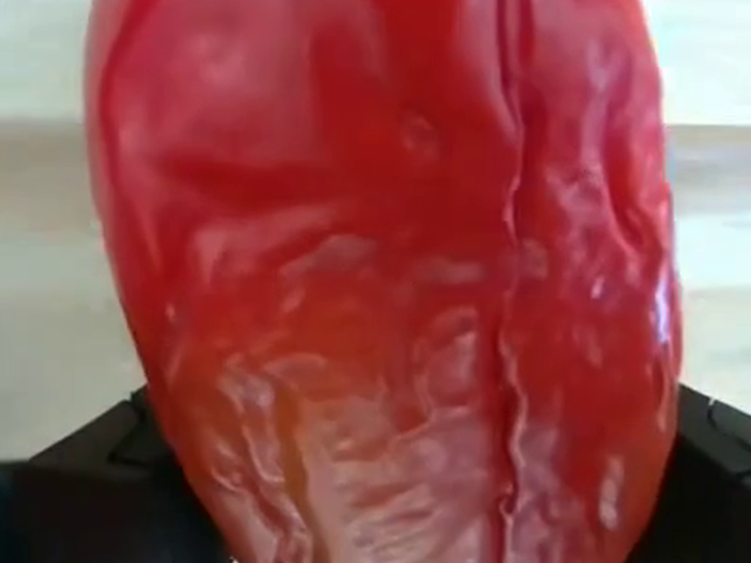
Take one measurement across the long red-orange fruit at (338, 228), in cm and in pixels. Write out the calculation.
Real size ≈ 5.9 cm
Opposite edges: (102, 228), (671, 228)
Size in pixels = 671 - 102 = 569 px
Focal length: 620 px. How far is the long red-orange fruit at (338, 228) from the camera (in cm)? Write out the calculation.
Distance = focal length * real size / size in pixels = 620 * 5.9 / 569 = 6.4 cm
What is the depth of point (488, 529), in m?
0.062
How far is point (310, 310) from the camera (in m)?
0.059
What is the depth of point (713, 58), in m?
0.148
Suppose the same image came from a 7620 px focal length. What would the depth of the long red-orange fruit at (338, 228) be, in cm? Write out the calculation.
Distance = focal length * real size / size in pixels = 7620 * 5.9 / 569 = 79.0 cm
